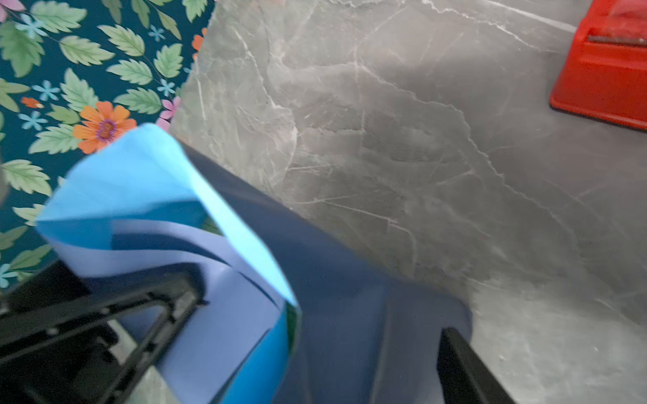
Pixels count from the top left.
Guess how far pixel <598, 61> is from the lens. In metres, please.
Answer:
0.124 m
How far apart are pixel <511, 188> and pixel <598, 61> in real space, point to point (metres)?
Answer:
0.086 m
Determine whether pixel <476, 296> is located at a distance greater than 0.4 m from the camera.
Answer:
no
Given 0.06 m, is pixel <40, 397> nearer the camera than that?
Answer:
no
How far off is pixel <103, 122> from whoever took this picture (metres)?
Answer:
0.602 m
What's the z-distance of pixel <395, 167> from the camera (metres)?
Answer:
0.249 m
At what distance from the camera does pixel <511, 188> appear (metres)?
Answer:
0.185 m
